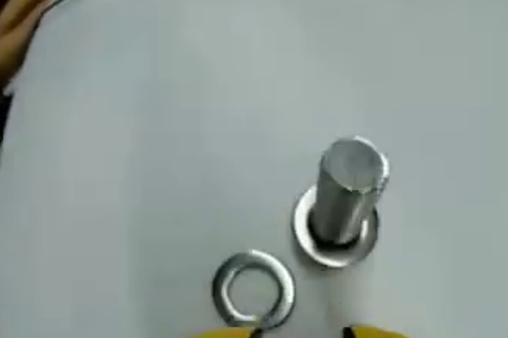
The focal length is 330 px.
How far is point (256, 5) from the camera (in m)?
0.216
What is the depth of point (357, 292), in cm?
13.4
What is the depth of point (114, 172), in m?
0.161
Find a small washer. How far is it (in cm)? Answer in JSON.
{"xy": [254, 259], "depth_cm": 14.0}
